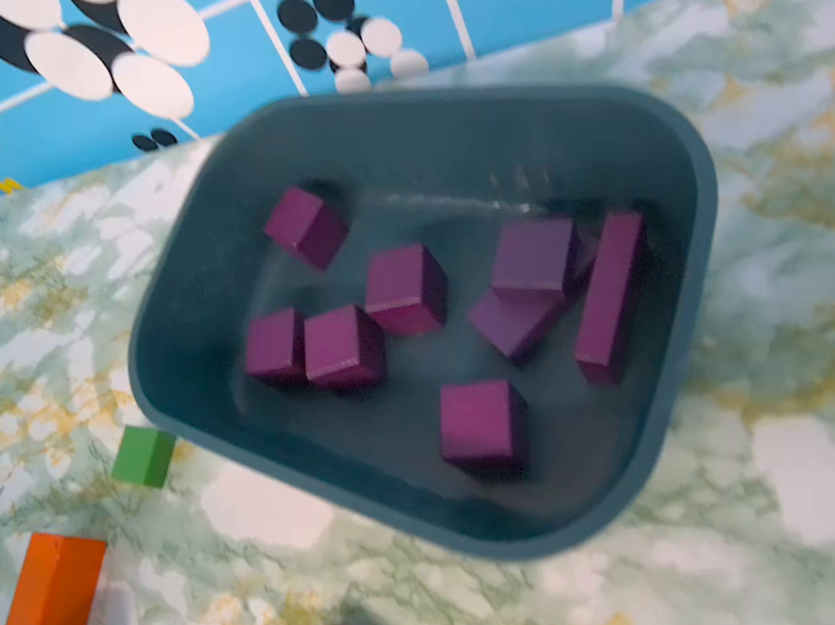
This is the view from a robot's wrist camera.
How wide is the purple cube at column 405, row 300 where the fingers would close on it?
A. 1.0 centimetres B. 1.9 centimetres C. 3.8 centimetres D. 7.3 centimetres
C

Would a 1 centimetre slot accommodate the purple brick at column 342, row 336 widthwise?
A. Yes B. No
B

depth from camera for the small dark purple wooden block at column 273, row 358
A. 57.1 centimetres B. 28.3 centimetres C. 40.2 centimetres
B

